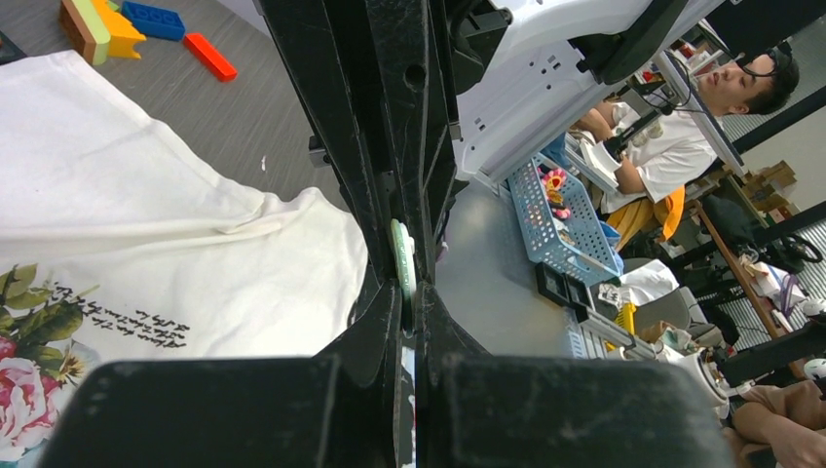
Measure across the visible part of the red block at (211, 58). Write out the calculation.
Real span ≈ 8.3 cm
Endpoints: (187, 34), (232, 79)
Apparent span = sqrt((232 - 187)^2 + (79 - 34)^2) = 64 px
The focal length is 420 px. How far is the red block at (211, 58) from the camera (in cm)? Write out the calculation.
Depth = focal length * real span / apparent span = 420 * 8.3 / 64 = 54.5 cm
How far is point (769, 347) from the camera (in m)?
0.787
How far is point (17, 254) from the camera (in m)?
0.332
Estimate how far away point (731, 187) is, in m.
3.871
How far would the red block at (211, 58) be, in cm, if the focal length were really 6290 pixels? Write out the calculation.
Depth = focal length * real span / apparent span = 6290 * 8.3 / 64 = 815.7 cm
